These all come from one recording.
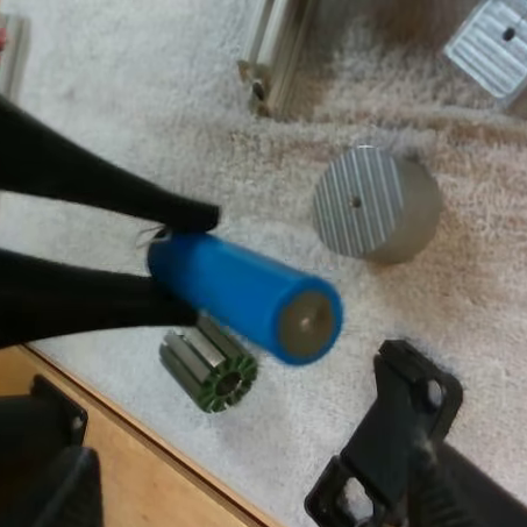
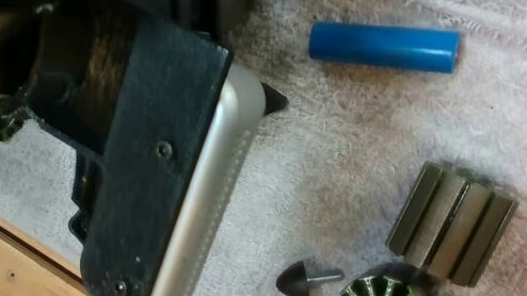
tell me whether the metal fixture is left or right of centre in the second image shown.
Right
